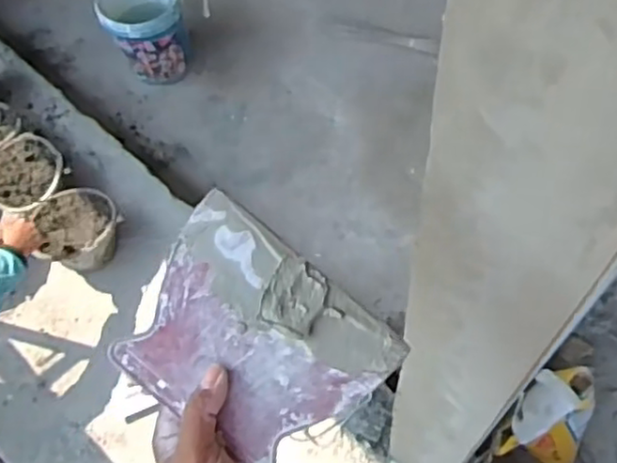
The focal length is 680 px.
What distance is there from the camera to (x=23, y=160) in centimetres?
219.5

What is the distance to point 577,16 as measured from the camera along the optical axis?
321 mm

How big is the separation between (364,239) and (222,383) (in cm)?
223.2

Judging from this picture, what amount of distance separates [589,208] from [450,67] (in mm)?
127

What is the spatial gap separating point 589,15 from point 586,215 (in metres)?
0.155

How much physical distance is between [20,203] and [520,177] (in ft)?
6.565

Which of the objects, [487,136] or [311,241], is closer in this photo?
[487,136]

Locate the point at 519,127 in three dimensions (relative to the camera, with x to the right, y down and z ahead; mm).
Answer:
(132, -65, 417)

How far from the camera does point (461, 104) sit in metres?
0.443

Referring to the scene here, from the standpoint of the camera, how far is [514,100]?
403mm

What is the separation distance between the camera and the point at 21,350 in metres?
2.085

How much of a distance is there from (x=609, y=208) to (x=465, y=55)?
0.129 meters

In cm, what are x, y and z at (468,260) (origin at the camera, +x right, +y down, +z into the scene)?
(14.5, 2.7, 60.9)

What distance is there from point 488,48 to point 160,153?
2.444m

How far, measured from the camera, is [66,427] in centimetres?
200.1

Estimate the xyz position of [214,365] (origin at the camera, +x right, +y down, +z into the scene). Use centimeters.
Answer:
(-6.1, 8.9, 45.7)

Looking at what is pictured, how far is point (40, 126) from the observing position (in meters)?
2.530

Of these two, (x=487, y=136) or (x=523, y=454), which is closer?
(x=487, y=136)

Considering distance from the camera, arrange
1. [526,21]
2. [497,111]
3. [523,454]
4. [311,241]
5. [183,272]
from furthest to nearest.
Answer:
[311,241], [523,454], [183,272], [497,111], [526,21]

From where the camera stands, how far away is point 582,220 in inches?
17.20

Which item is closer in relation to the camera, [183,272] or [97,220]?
[183,272]

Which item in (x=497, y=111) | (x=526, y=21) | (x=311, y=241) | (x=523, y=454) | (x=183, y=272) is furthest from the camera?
(x=311, y=241)

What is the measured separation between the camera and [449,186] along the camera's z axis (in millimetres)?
533
